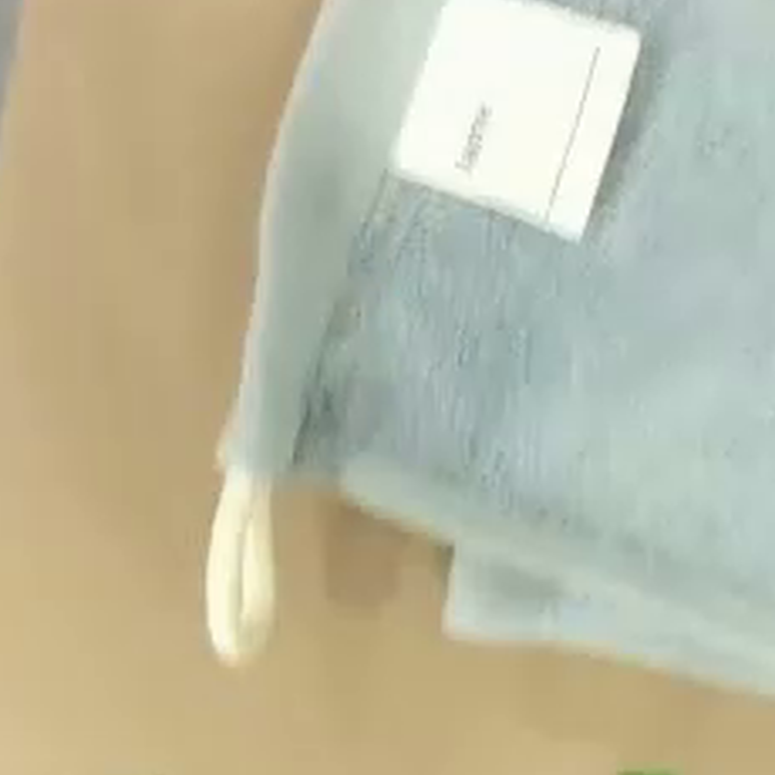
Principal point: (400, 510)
- Measured from the camera, what are the coordinates of the white label along x right, y down, z forward? Please use centimeters.
= (1.9, -6.3, 18.2)
